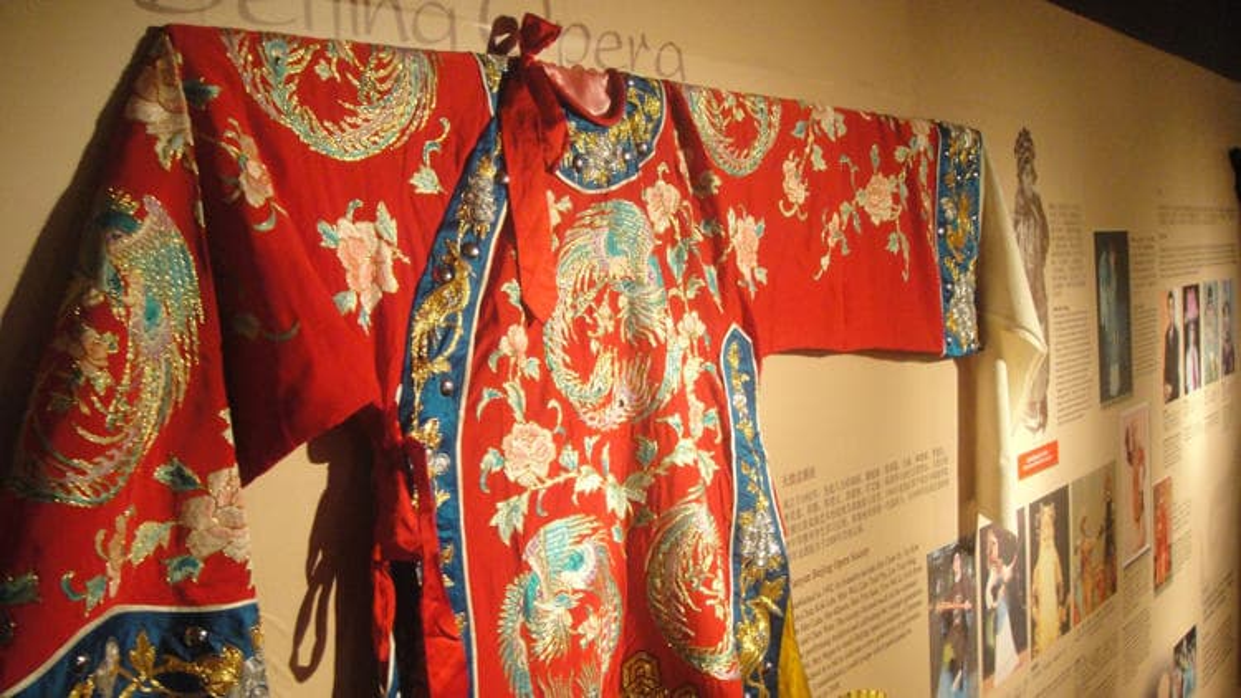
Can u tell how long the framed photograph on wall at pixel x=1112, y=315 is
Measure in feet. 1.3
What length does the photograph of performer at pixel x=1003, y=602 have, in feet? 1.1
Tell which is farther away: the photograph of performer at pixel x=1003, y=602 or the framed photograph on wall at pixel x=1112, y=315. framed photograph on wall
